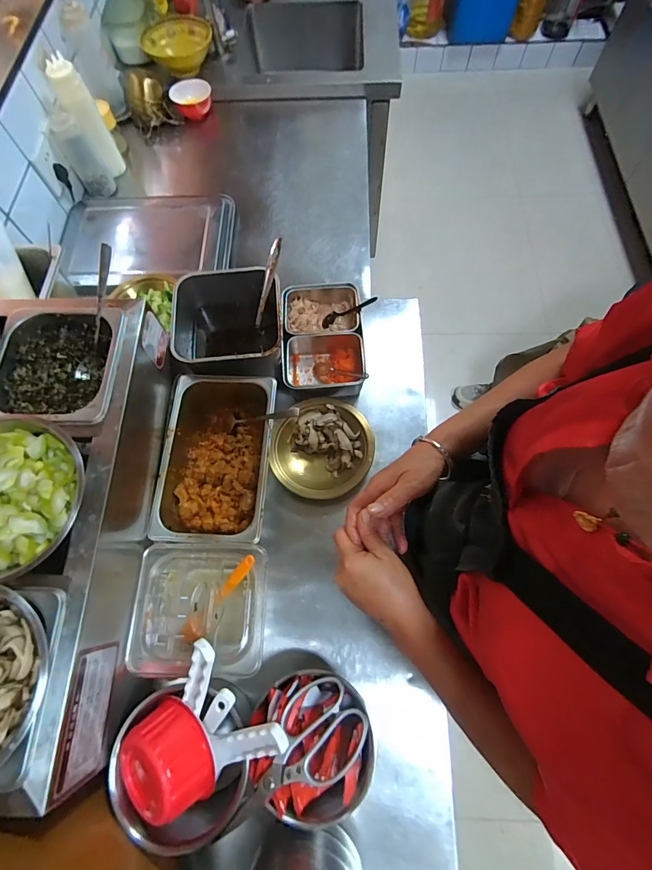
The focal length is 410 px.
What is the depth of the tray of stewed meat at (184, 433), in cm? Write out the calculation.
Opposite edges: (224, 378), (204, 543)
Physical size: about 26.6 cm
Size in the image = sqrt((224 - 204)^2 + (543 - 378)^2) = 166 px
Depth = focal length * physical size / size in the image = 410 * 26.6 / 166 = 65.7 cm
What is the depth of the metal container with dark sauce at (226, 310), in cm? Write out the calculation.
Opposite edges: (171, 316), (280, 316)
Physical size: about 19.5 cm
Size in the image = 280 - 171 = 109 px
Depth = focal length * physical size / size in the image = 410 * 19.5 / 109 = 73.3 cm
